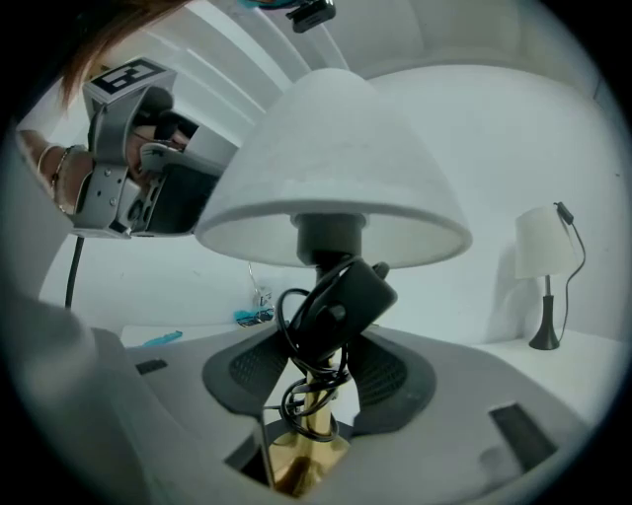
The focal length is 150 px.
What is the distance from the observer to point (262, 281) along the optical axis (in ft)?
2.222

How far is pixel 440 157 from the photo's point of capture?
446 millimetres

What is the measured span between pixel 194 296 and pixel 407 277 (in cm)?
75.5

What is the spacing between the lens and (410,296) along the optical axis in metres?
0.466

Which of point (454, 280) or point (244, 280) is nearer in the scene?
point (454, 280)

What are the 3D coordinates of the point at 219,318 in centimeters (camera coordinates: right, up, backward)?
(-37.8, -26.1, -49.5)

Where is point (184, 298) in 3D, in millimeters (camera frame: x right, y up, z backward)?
(-445, -158, -392)

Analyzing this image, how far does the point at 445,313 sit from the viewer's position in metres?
0.395

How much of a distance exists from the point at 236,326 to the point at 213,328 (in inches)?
3.53

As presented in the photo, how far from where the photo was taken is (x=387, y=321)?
50.0cm

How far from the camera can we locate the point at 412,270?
1.556 feet

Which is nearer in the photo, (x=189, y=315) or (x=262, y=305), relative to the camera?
(x=189, y=315)

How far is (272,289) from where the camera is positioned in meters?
0.711

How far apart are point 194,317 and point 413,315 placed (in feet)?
2.545

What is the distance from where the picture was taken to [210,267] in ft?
1.591

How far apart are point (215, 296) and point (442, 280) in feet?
2.683
